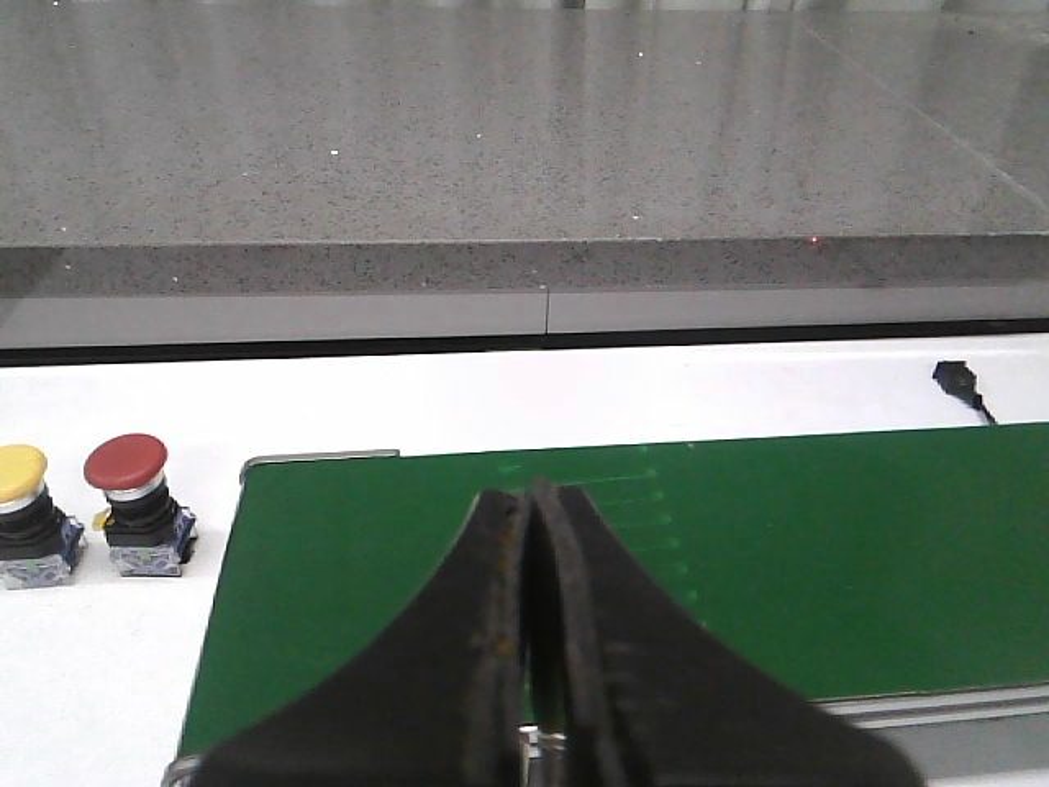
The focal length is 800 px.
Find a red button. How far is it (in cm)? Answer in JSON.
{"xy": [128, 459], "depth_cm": 40.3}
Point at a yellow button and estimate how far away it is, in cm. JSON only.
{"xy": [23, 463], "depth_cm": 40.0}
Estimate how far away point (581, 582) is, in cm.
8.6
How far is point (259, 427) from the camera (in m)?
0.531
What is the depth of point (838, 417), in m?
0.552
